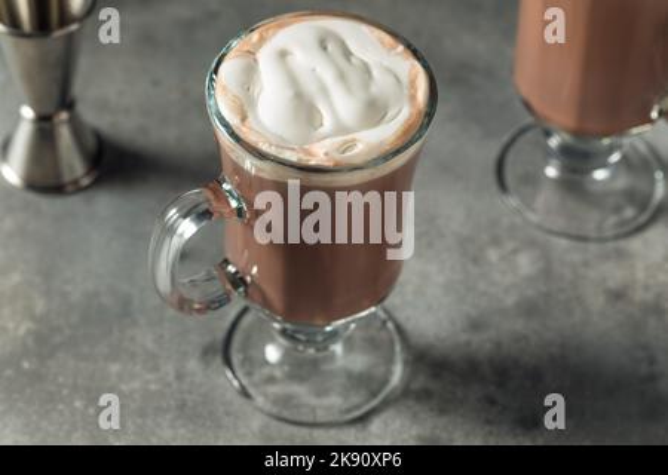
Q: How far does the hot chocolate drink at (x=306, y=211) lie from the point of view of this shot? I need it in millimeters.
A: 713 millimeters
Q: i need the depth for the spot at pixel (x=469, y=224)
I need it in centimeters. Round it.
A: 86 centimeters
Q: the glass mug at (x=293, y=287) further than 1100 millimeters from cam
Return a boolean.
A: false
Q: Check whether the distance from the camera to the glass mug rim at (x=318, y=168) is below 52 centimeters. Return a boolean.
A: false
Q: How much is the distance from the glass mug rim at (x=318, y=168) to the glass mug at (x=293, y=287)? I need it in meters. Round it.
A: 0.06 meters
